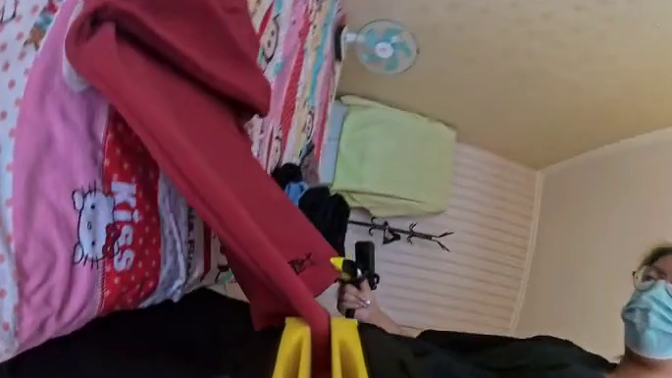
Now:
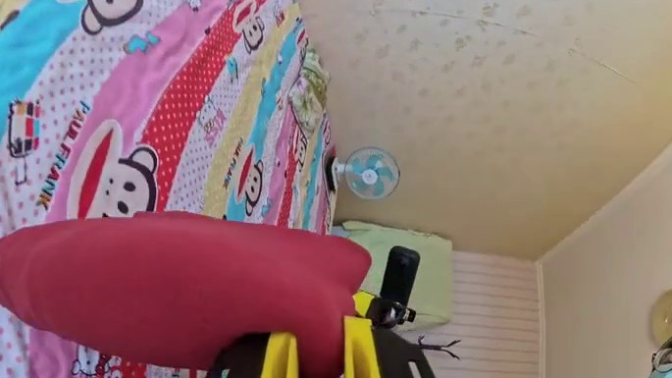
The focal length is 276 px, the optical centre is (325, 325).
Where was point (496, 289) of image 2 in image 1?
[494, 189]
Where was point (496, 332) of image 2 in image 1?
[488, 231]
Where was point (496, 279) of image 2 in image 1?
[496, 179]
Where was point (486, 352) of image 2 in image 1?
[475, 249]
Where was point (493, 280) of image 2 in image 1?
[493, 179]
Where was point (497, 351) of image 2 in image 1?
[486, 249]
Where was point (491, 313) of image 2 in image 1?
[486, 212]
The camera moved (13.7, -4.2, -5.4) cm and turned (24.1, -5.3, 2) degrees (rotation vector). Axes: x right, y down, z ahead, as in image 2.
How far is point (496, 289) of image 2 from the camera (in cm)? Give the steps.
In image 1: (494, 189)
Lens distortion: too large to triangulate
Depth by eye: about 287.7 cm
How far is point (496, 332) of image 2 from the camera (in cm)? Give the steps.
In image 1: (488, 231)
Lens distortion: too large to triangulate
Depth by eye: about 284.1 cm
